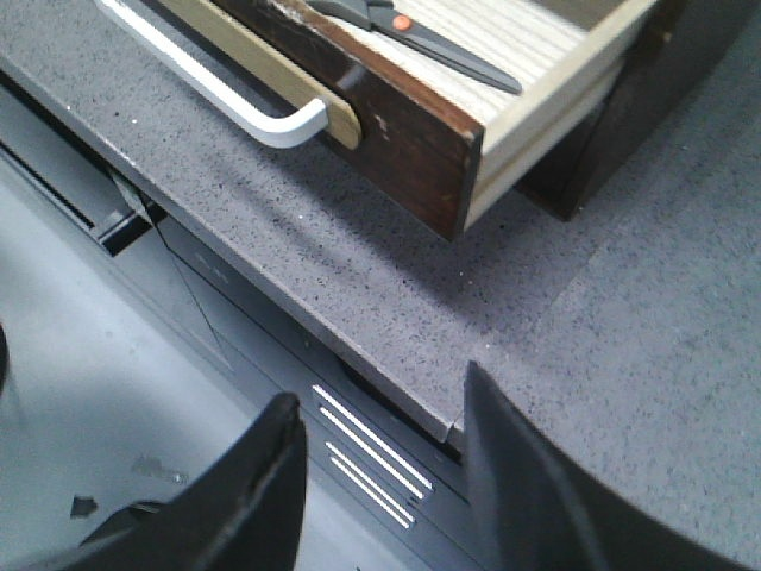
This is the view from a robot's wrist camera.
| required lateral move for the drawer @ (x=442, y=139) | right |
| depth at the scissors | 325 mm |
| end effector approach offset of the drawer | 131 mm |
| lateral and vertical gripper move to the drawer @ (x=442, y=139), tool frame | right by 21 mm, up by 39 mm |
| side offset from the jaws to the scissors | right by 39 mm |
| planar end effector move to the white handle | left by 45 mm, up by 37 mm |
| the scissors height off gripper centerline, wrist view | up by 66 mm |
